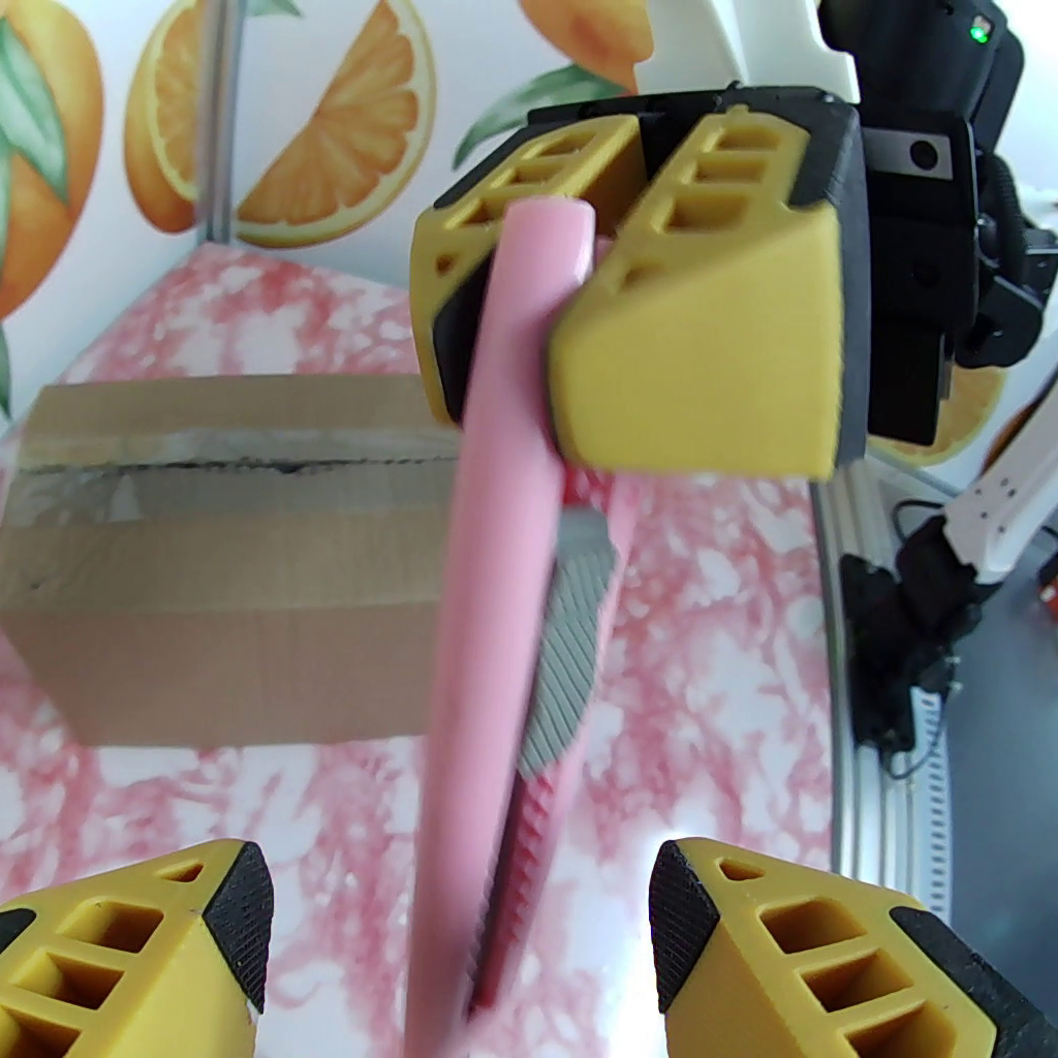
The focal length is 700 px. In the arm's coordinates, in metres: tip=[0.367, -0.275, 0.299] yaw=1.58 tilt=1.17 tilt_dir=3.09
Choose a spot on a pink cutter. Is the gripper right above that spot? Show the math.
Pink cutter: at (491, 820)
Where the gripper would land: (420, 853)
Error right in the picture ≈ 0.007 m
Error up in the picture ≈ 0.001 m
Picture right, in the arm's axes = (cos(yaw), sin(yaw)) = (cos(1.58), sin(1.58)) = (-0.009, 1.000)
Picture up, in the arm's axes = (-sin(yaw), cos(yaw)) = (-1.000, -0.009)
Move = error right · picture right + error up · picture up = 0.007 · (-0.009, 1.000) + 0.001 · (-1.000, -0.009) = (-0.001, 0.007) m
Goal = tip + move = (0.367, -0.275) + (-0.001, 0.007) = (0.366, -0.268) m
Distance to move = √((-0.001)² + 0.007²) = 0.007 m
Lined up (within 0.02 m)? 0.007 < 0.02, so yes
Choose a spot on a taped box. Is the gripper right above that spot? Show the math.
Taped box: at (220, 556)
Where the gripper would land: (420, 853)
Error right in the picture ≈ -0.063 m
Error up in the picture ≈ 0.141 m
Picture right, in the arm's axes = (cos(yaw), sin(yaw)) = (cos(1.58), sin(1.58)) = (-0.009, 1.000)
Picture up, in the arm's axes = (-sin(yaw), cos(yaw)) = (-1.000, -0.009)
Move = error right · picture right + error up · picture up = -0.063 · (-0.009, 1.000) + 0.141 · (-1.000, -0.009) = (-0.140, -0.064) m
Goal = tip + move = (0.367, -0.275) + (-0.140, -0.064) = (0.227, -0.339) m
Distance to move = √((-0.140)² + (-0.064)²) = 0.154 m
Lined up (within 0.02 m)? 0.154 ≥ 0.02, so no
